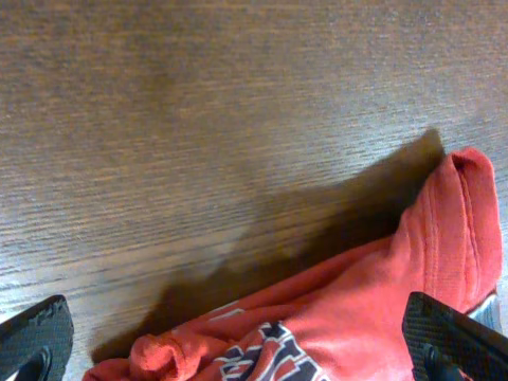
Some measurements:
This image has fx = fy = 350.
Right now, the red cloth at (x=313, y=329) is 0.092 m from the gripper tips.
